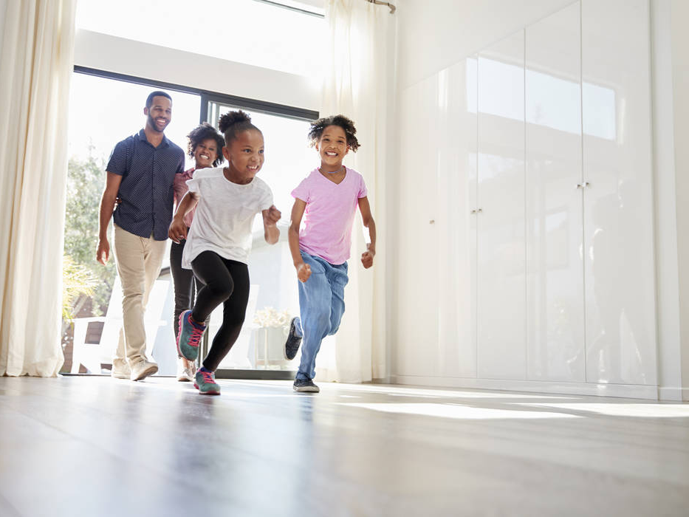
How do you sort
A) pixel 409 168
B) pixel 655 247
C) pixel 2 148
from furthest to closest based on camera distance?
pixel 409 168, pixel 2 148, pixel 655 247

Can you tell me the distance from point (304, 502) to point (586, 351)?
325 centimetres

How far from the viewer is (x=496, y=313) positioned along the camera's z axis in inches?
164

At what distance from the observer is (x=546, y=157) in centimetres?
389

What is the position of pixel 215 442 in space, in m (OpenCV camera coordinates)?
(-0.18, 0.26, 0.98)

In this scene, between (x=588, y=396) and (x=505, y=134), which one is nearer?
(x=588, y=396)

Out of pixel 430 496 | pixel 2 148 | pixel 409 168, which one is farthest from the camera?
pixel 409 168

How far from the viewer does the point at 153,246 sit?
3707 mm

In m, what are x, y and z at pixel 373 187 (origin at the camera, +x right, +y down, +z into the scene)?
(0.21, -0.52, 5.06)

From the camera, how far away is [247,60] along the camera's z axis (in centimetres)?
510

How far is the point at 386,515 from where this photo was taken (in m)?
0.50

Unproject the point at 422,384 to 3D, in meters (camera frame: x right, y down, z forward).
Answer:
(0.53, 0.86, 4.77)

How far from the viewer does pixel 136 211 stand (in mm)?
3639

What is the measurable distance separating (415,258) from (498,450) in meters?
4.03

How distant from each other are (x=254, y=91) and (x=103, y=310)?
5381 millimetres

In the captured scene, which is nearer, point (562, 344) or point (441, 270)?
point (562, 344)

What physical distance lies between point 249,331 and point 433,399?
8.57 feet

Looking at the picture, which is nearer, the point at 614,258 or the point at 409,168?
the point at 614,258

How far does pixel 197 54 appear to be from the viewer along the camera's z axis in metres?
4.81

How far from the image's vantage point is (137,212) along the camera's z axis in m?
3.64

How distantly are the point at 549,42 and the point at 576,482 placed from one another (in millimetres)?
3732

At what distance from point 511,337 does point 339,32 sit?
8.55 feet

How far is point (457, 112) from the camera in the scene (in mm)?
4641
